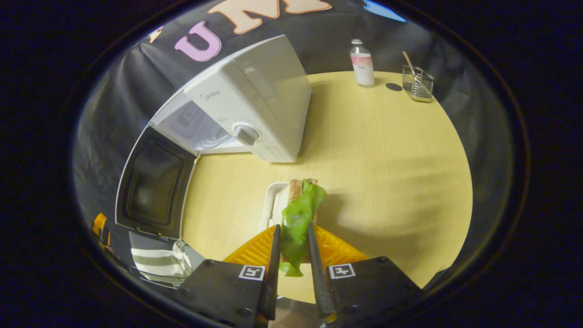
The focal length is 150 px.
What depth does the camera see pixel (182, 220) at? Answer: 365 mm
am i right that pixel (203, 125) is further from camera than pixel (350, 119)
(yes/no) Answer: yes
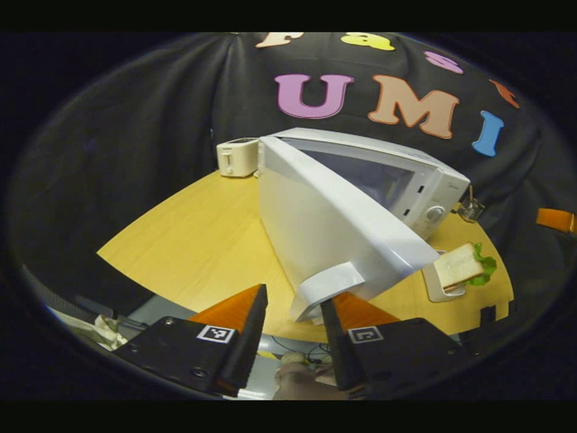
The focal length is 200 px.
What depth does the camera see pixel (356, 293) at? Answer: 126 mm
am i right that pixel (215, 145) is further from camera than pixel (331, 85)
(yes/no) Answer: yes
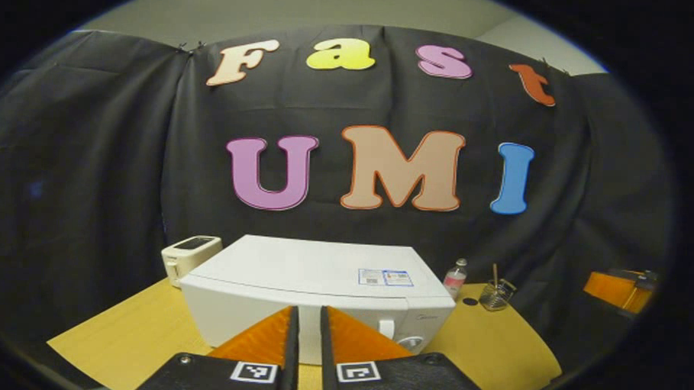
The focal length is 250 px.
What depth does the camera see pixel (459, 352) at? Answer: 401 mm
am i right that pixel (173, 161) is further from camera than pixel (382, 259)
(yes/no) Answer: yes
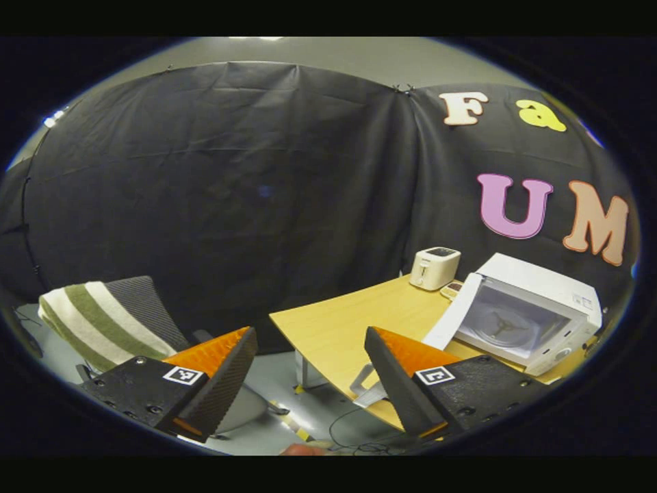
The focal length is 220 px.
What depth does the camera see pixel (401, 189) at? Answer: 889 mm
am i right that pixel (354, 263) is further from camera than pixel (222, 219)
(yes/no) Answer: yes
